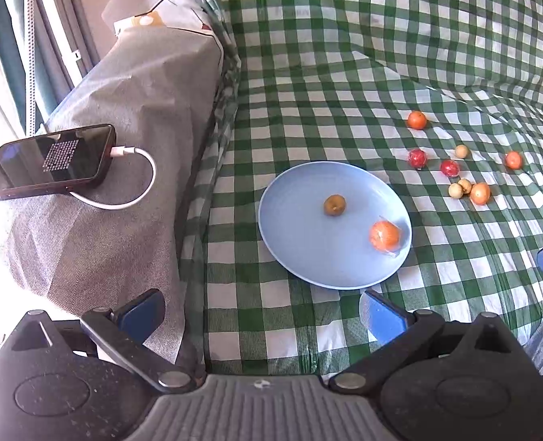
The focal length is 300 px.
the depth at pixel (480, 225)?

Around 14.8 in

What's the range from the camera to pixel (257, 19)?

Around 21.1 in

What's the depth of pixel (383, 109) in this frame?

Around 21.1 in

Quick one: pixel (135, 362) or pixel (407, 134), which is farther out from the camera?

Pixel (407, 134)

Work out how far pixel (310, 153) is from the camera's viewpoint.

Around 18.2 in

What distance separates pixel (227, 100) from the camera?

Around 19.9 in

